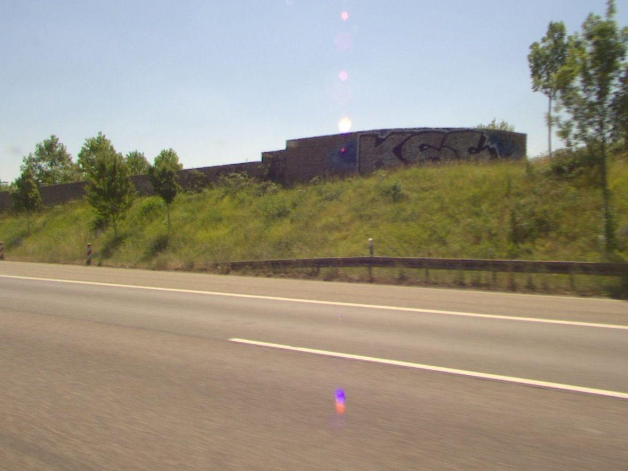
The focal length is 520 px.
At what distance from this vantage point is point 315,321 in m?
8.97

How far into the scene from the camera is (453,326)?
8.46 m

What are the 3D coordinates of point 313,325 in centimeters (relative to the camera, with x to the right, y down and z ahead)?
(0, 143, 874)

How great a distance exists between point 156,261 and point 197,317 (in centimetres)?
1392

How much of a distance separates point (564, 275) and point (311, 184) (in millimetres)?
17100

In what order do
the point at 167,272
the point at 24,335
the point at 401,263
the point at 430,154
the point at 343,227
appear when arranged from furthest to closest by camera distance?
the point at 430,154 → the point at 343,227 → the point at 167,272 → the point at 401,263 → the point at 24,335

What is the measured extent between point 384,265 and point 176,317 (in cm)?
800

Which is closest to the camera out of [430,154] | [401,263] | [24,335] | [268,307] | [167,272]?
[24,335]

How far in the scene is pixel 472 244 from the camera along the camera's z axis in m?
18.1

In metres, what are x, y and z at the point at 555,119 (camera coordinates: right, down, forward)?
(7.34, -3.37, 15.49)

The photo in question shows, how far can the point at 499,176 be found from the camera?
68.5ft

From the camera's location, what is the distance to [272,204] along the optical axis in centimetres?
2721

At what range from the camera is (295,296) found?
41.7ft

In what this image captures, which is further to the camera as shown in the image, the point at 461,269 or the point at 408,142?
the point at 408,142

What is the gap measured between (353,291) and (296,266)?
4.74 m

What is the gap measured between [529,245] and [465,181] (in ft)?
17.9

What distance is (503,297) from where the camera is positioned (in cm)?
1246

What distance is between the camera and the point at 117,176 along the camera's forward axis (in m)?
32.0

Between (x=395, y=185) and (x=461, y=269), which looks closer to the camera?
(x=461, y=269)

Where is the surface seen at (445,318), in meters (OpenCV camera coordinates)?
(2.36, 1.43, 9.27)

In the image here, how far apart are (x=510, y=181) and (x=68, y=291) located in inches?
620

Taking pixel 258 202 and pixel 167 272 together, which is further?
pixel 258 202

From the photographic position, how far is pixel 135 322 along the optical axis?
29.5ft
